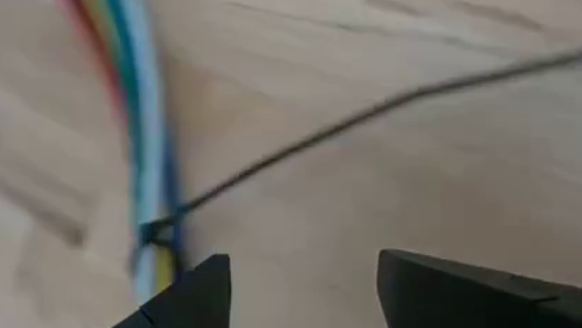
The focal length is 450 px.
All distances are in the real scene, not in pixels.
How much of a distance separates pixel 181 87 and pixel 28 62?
0.273ft

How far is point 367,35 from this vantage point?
0.477ft

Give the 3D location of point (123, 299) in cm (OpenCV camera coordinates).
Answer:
(-6.8, 5.5, 17.7)

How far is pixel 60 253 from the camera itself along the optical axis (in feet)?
0.62

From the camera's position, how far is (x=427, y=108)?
13.9 centimetres

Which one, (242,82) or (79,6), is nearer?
(242,82)

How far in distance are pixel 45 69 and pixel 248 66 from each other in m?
0.10

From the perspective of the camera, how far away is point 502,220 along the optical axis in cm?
13.0

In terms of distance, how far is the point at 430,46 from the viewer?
13.9cm

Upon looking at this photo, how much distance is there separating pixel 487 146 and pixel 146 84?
0.12m

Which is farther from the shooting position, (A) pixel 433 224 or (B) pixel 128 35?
(B) pixel 128 35

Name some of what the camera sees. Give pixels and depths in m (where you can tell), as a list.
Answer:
- cables (143, 103)
- ziptie (430, 90): 0.138 m

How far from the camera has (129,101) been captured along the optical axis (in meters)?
0.17

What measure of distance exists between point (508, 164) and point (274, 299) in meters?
0.08

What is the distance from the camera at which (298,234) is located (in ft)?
0.50

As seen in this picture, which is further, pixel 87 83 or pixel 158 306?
pixel 87 83

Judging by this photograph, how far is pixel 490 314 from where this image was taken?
2.60 inches

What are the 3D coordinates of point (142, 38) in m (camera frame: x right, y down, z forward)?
(-0.057, -0.048, 0.173)
